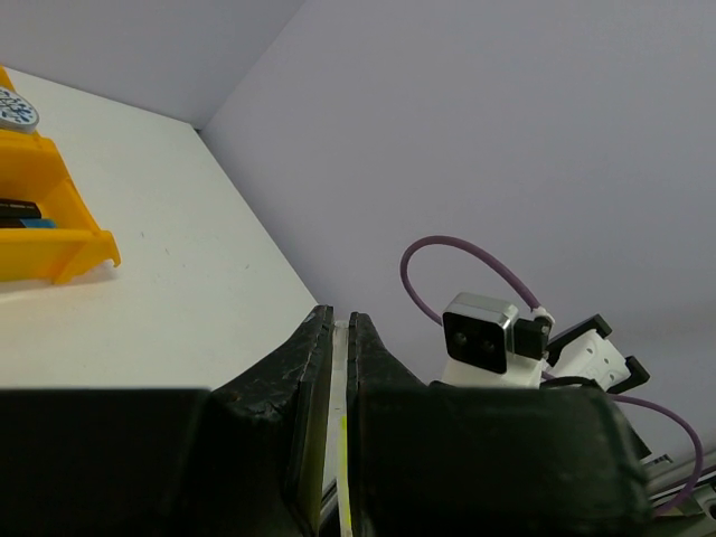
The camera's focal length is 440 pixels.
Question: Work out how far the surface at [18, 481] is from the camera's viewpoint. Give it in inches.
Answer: 1.2 in.

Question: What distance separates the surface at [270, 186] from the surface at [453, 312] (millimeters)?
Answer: 683 mm.

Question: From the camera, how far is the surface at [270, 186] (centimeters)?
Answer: 87.9 cm.

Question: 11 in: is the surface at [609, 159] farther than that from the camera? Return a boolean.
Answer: True

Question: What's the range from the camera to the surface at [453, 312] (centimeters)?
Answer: 26.9 cm.

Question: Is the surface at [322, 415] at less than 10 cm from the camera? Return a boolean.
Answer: True

